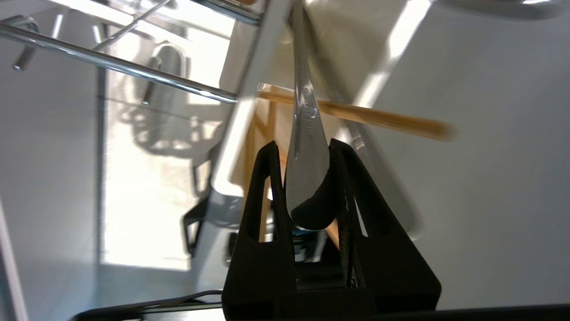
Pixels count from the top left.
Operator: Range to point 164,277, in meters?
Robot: 1.163
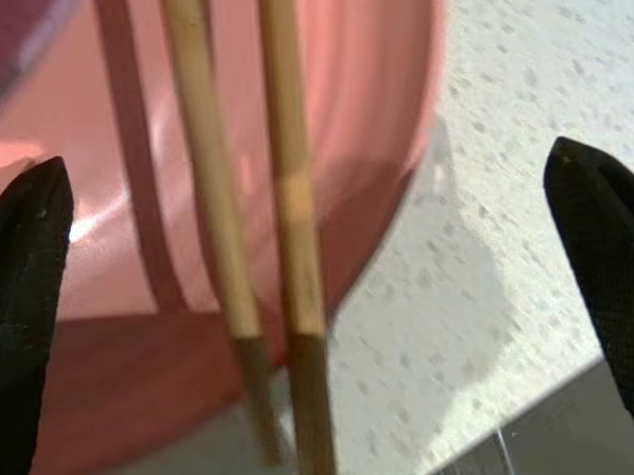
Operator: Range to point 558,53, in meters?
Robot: 0.208
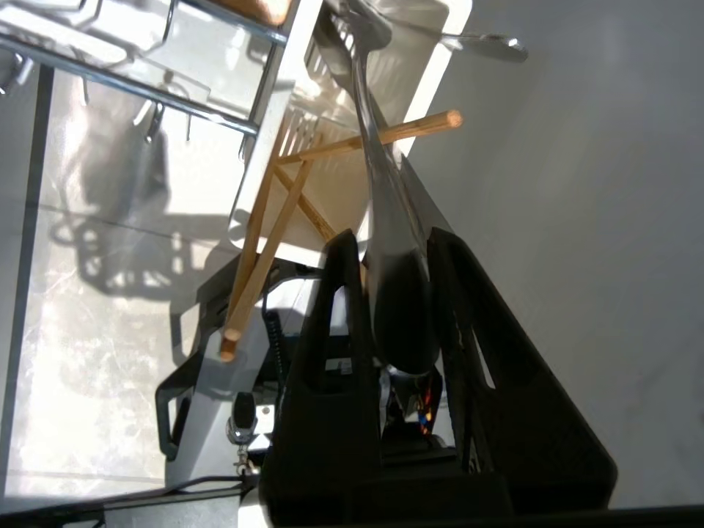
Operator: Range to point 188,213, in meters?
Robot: 0.822
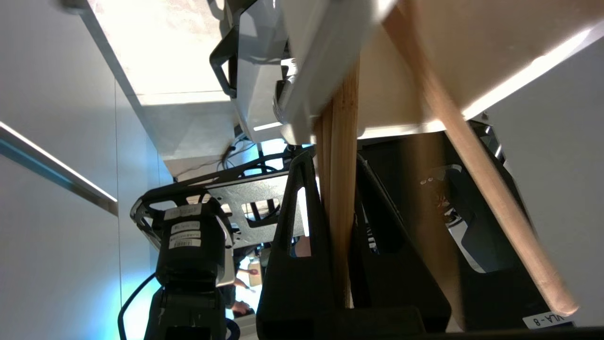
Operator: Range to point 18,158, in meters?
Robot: 0.355
